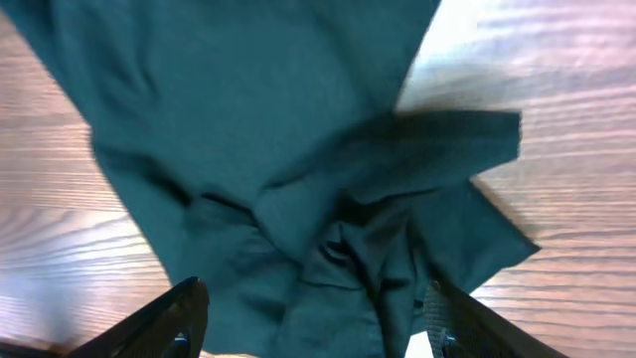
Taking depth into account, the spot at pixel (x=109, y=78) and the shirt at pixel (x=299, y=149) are 15 cm apart.
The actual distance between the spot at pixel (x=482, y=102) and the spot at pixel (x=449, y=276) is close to 11 cm.
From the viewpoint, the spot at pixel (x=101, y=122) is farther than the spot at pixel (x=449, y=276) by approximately 4 cm.
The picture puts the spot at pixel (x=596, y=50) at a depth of 16 cm.
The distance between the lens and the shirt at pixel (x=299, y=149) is 22 cm.
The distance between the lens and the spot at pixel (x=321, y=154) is 22 cm.
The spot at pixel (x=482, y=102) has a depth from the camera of 18 cm.
